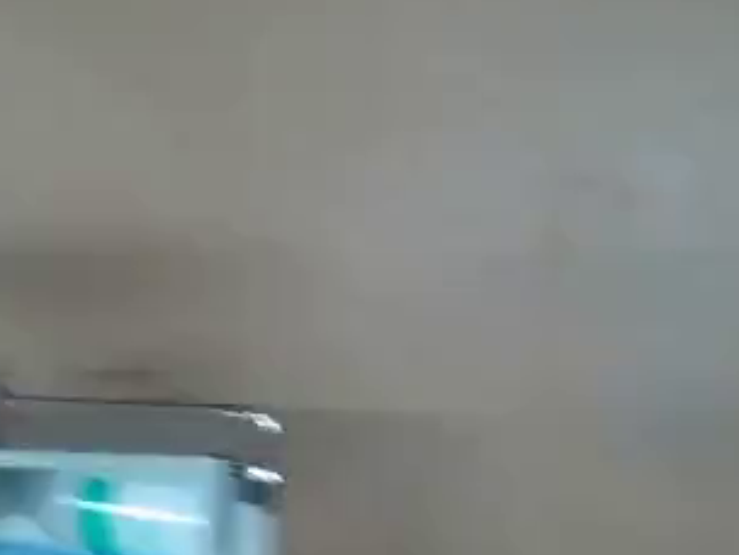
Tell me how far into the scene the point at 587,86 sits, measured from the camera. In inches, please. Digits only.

18.0

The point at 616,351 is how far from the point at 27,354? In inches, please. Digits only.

11.1

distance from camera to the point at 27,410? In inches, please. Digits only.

16.0

